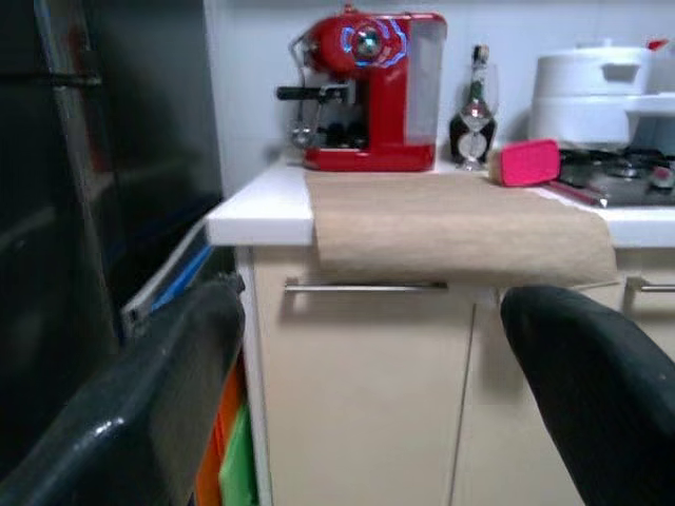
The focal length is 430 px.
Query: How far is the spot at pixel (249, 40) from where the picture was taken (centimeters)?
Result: about 88.5 centimeters
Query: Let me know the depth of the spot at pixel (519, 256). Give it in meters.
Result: about 0.460 meters
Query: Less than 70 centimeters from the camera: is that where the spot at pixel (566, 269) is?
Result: yes
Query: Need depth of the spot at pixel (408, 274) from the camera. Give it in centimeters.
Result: about 47.0 centimeters
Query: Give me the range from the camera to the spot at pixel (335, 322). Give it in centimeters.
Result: about 54.4 centimeters
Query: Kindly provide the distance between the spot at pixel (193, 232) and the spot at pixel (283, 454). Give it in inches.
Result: about 14.5 inches
